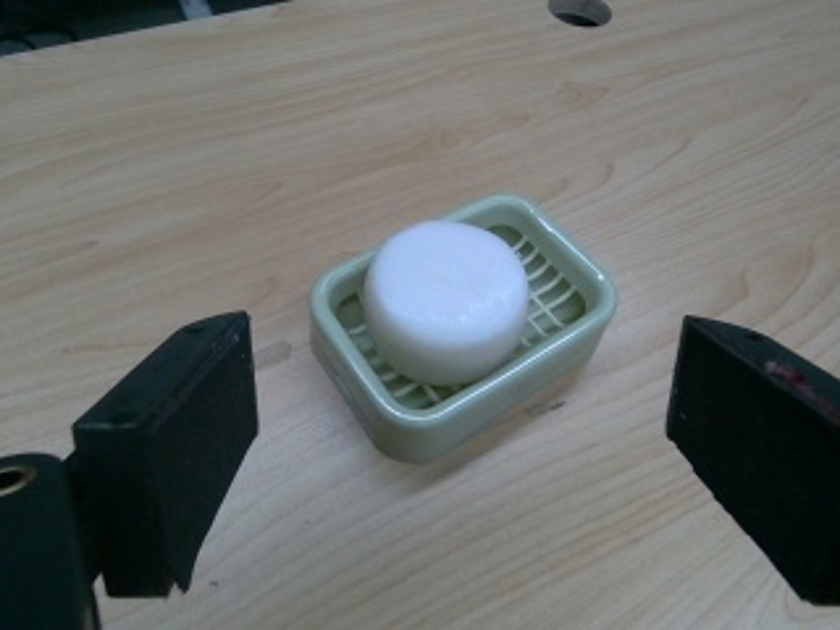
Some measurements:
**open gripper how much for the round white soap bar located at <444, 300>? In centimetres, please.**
Roughly 6.3 cm.

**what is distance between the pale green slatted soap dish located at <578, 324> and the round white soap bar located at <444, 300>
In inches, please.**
They're about 2.5 in apart.

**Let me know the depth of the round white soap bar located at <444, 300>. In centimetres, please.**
Somewhere near 21.3 cm.

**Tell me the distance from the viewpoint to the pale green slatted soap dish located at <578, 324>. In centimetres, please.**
23.7 cm from the camera.

